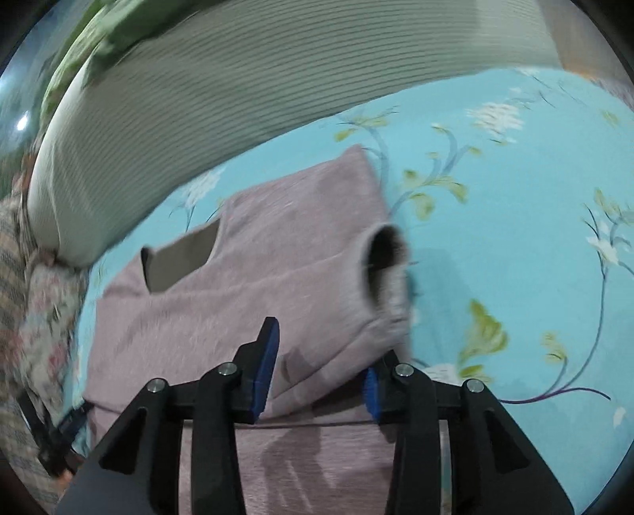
The range from the camera to the fuzzy pink sweater at [254, 285] is 19.3 centimetres.
Along the camera's viewing axis, the spot at pixel [498, 263] is 12.3 centimetres out.
Looking at the spot at pixel [442, 311] and the spot at pixel [307, 167], the camera sits closer to the spot at pixel [442, 311].
Between the spot at pixel [230, 247] and the spot at pixel [136, 176], the nearer to the camera turns out to be the spot at pixel [230, 247].
The camera is separated from the spot at pixel [427, 381] by 6.9 centimetres.
